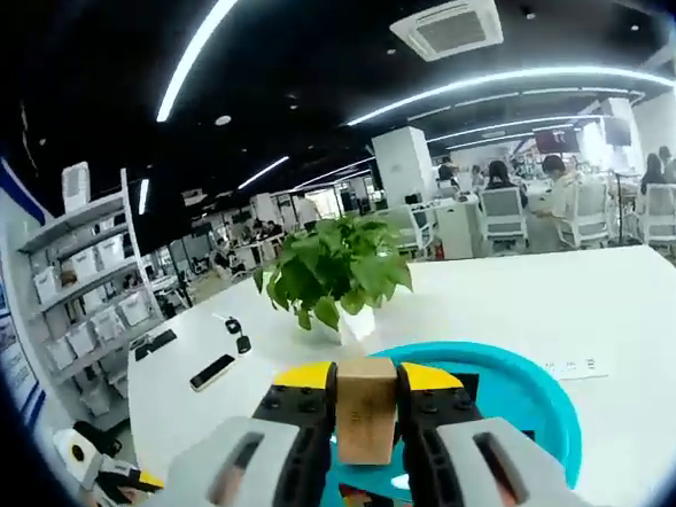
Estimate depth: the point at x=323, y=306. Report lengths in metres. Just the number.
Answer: 0.463
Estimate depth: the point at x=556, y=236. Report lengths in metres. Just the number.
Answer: 1.832
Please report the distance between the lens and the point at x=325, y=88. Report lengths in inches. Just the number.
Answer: 105.8
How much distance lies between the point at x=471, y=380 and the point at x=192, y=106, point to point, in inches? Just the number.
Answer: 128.6
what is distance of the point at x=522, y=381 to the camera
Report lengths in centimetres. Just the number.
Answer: 10.9
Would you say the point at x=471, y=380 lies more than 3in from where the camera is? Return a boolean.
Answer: True
